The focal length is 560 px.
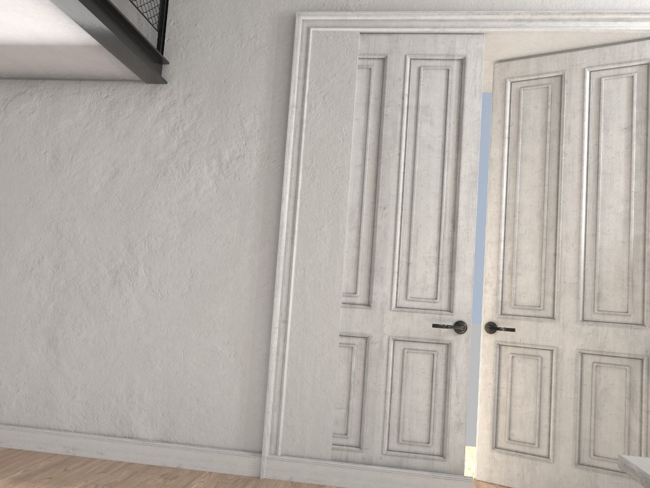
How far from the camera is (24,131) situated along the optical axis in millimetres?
3870

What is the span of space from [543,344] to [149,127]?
2911 millimetres

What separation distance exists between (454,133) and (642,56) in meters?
1.21

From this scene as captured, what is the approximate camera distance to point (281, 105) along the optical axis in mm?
3638

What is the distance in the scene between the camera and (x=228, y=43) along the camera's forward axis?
3.73 metres

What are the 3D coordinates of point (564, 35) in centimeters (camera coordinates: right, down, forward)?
(149, -132, 350)

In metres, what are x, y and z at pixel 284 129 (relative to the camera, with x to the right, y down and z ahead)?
(-0.26, -0.76, 3.62)

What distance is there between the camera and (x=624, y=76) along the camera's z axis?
348 centimetres

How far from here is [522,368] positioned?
3601 millimetres

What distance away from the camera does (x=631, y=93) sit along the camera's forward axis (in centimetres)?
345

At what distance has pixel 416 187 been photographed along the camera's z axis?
3.51m

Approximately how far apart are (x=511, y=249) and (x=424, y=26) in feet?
5.05

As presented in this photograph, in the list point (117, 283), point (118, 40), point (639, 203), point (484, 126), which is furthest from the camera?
point (484, 126)

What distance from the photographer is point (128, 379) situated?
360 centimetres

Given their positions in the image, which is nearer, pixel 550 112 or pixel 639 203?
pixel 639 203

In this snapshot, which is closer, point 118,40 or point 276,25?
point 118,40

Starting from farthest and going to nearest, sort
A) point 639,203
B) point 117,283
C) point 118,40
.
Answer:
point 117,283 → point 639,203 → point 118,40

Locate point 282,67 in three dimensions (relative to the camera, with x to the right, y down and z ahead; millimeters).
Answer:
(-279, -1178, 3662)

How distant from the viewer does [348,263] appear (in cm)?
352

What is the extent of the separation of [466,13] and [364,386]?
2387 millimetres

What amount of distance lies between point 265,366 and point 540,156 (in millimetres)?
2238

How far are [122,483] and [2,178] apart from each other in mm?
2218

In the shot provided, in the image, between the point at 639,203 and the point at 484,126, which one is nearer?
the point at 639,203
